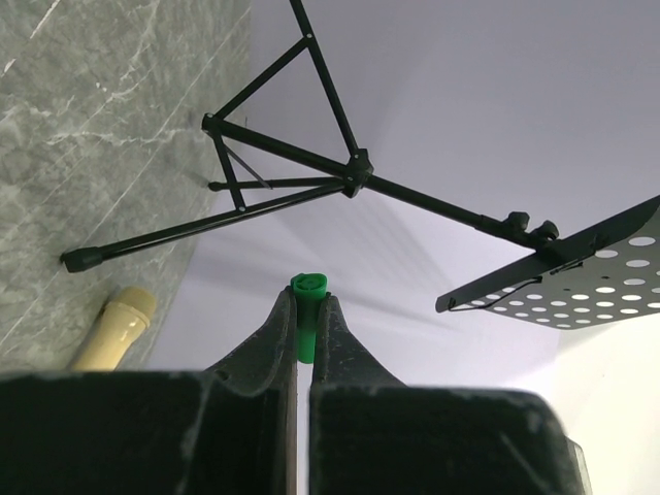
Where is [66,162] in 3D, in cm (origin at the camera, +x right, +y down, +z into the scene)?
(-18.5, -6.2, 28.2)

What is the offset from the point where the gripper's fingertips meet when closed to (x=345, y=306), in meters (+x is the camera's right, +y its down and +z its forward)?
(0.043, 0.105, 0.723)

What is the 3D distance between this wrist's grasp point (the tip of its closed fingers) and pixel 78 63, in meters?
0.236

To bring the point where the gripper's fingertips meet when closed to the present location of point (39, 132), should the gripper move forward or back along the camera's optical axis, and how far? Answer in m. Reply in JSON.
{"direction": "forward", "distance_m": 0.096}

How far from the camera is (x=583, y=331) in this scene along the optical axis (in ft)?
3.396

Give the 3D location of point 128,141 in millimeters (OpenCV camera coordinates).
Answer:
(-182, -98, 364)

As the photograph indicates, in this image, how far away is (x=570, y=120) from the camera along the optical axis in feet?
2.219

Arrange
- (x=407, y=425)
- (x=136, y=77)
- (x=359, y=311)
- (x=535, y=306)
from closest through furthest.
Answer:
(x=407, y=425) < (x=136, y=77) < (x=535, y=306) < (x=359, y=311)

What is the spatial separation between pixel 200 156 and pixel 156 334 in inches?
13.24

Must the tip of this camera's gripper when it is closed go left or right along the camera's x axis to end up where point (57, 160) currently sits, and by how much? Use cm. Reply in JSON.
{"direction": "left", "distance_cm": 17.8}

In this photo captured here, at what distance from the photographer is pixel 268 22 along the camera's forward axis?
0.653m

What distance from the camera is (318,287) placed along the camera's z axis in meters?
0.135

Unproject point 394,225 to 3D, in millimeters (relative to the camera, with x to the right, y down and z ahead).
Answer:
(156, -59, 961)

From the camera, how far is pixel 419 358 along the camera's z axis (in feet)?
2.876

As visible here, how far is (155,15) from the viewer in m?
0.335

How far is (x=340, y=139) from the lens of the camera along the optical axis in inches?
34.31

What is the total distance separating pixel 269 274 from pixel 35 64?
65.2 centimetres

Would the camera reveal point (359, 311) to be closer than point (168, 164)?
No

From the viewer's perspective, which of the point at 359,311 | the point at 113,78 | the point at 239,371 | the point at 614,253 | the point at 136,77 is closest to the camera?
the point at 239,371

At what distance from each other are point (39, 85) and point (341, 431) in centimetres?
28.4

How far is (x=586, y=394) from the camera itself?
0.983m

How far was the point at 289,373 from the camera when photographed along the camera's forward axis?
0.256 ft

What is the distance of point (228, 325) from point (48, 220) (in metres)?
0.548

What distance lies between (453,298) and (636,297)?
0.792 feet

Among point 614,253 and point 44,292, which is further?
point 614,253

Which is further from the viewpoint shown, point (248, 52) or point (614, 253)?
point (248, 52)
